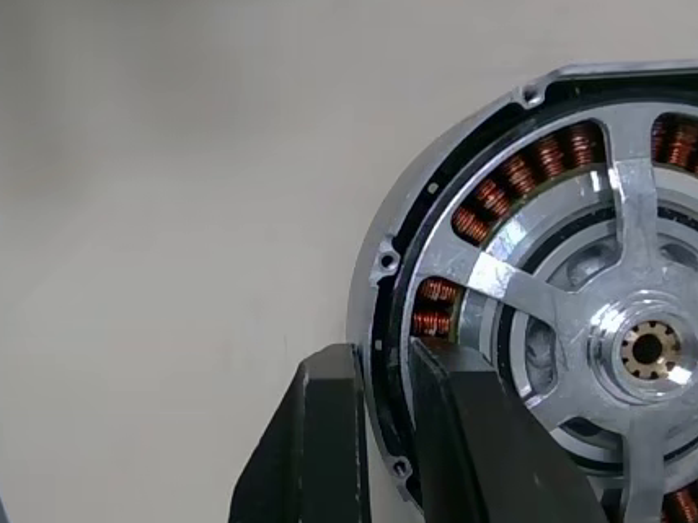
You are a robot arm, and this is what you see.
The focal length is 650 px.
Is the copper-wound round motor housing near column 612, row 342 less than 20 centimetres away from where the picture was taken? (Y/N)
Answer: Y
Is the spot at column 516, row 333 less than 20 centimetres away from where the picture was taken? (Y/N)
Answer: Y
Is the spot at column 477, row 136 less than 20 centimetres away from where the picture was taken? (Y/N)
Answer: Y
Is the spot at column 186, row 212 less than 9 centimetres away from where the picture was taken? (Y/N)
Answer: N
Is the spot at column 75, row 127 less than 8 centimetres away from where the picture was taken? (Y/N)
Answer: N
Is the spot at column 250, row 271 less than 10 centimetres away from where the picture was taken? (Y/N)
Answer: N
